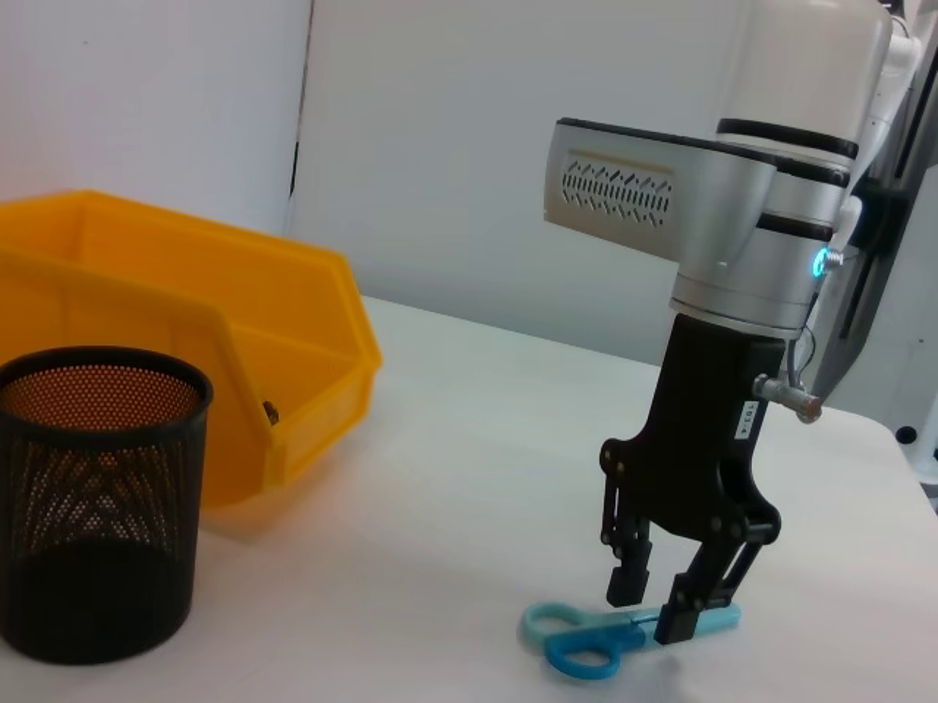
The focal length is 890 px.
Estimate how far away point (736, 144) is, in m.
0.34
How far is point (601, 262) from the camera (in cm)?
84.9
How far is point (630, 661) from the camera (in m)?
0.42
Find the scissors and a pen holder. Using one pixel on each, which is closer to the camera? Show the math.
Scissors: at (582, 645), depth ≈ 41.1 cm
Pen holder: at (90, 506), depth ≈ 33.5 cm
Compare the depths: 33.5 < 41.1
Closer: pen holder
